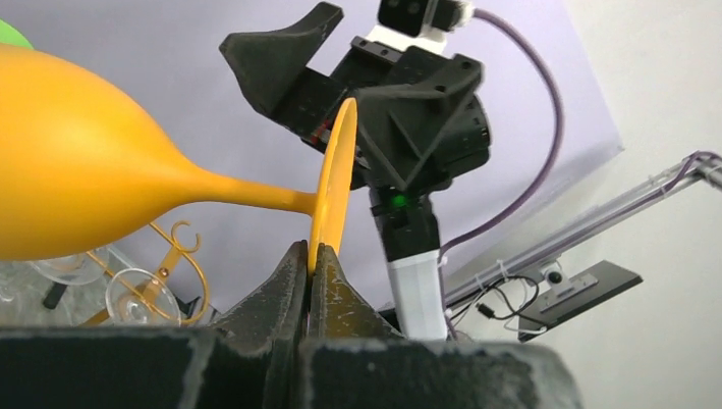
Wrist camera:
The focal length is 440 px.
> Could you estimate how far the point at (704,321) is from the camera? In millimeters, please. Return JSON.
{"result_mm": 1222}
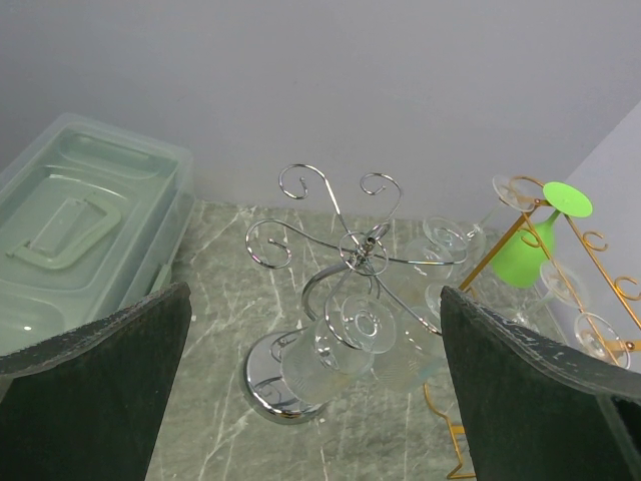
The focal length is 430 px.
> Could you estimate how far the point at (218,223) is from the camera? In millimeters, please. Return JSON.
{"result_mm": 847}
